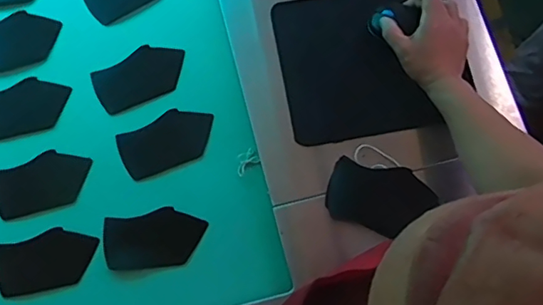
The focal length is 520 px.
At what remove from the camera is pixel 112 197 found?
2.280ft

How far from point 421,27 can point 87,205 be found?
0.494m

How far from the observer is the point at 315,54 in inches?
27.96

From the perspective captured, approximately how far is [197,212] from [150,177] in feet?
0.264

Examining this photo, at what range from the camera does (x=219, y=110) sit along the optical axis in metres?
0.722

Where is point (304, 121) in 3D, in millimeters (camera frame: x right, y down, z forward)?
(44, -41, 689)

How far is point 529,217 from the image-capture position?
7.8 cm

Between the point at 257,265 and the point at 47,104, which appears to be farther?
the point at 47,104

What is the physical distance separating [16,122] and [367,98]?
1.589 ft

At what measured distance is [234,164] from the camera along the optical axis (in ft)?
2.315

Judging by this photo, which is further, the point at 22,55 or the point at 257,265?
the point at 22,55

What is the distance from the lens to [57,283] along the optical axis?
66.9 centimetres

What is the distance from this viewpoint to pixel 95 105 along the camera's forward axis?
2.388 feet

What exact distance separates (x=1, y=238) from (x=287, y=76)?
435mm

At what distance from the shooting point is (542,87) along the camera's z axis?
1390mm

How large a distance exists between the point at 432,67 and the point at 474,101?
0.067 m

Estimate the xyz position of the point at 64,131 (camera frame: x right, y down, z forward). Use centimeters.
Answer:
(-28.6, -2.9, 71.7)

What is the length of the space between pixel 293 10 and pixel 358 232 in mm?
315

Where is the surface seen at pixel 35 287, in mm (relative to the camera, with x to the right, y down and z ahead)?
(-303, 174, 668)

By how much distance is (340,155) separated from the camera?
0.678 metres

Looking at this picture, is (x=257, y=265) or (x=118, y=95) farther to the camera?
(x=118, y=95)
